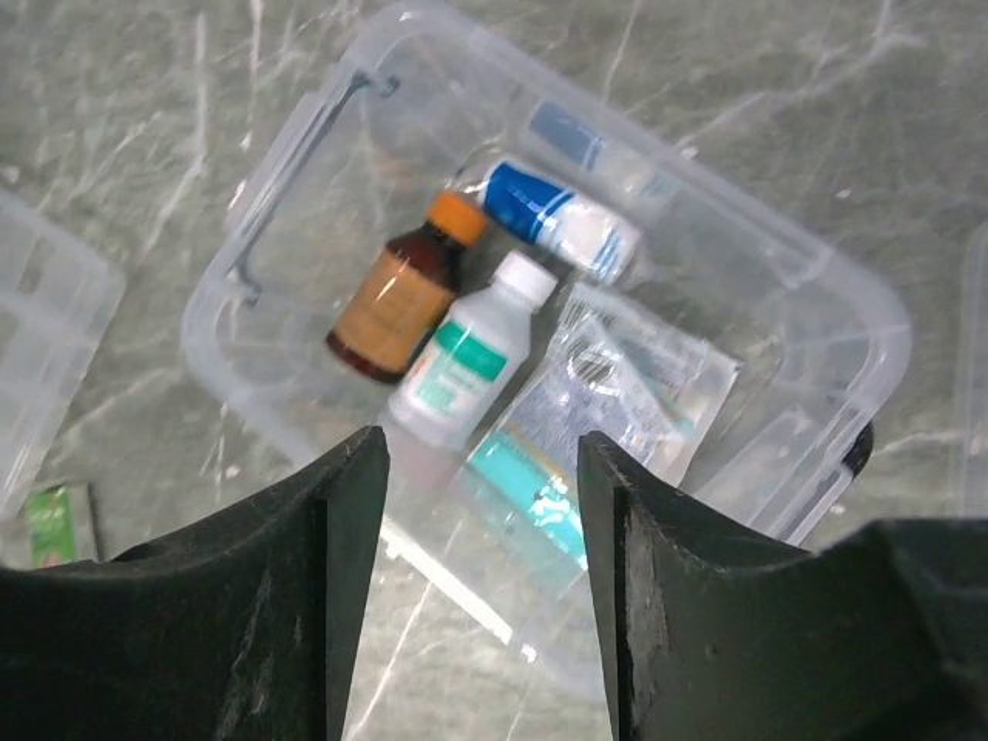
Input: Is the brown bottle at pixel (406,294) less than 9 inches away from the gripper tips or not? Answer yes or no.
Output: yes
